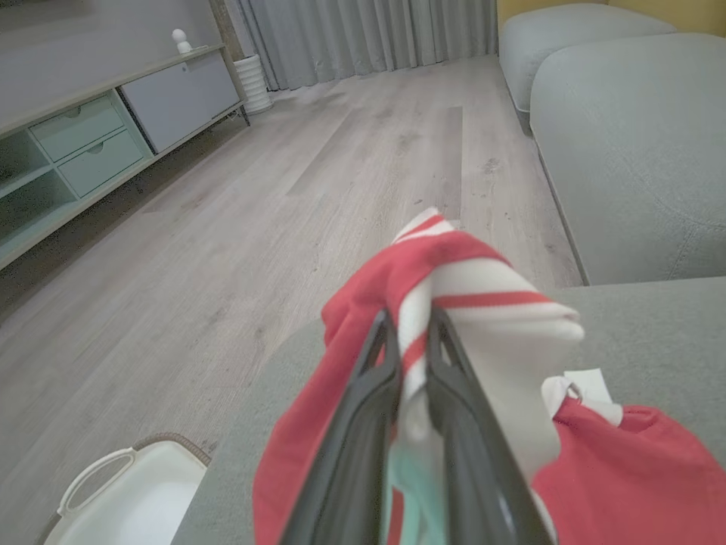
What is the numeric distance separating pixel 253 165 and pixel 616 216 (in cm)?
179.6

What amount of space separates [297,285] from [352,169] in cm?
76.6

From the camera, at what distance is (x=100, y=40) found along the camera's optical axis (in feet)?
6.74

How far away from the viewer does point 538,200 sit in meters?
1.11

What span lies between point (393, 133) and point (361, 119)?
0.41 metres

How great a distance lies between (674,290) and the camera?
291 millimetres

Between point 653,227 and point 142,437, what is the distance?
98.8 centimetres

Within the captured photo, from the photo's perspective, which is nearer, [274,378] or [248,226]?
[274,378]

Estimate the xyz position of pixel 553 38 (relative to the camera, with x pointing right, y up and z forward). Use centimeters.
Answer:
(68.9, 85.4, 128.6)

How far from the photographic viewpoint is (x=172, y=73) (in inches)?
80.07

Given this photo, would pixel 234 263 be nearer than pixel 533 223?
No

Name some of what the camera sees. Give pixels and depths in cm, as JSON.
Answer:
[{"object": "wooden floor", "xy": [230, 226], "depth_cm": 148.3}, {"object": "white basket", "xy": [131, 493], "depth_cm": 58.3}]

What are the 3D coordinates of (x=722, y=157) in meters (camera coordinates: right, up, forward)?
(0.490, 0.161, 0.442)

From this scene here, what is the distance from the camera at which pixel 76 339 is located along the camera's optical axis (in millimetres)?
1137

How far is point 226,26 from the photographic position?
8.938ft

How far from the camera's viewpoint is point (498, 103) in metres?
1.94

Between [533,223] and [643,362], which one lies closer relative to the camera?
[643,362]

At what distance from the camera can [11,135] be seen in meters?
1.36
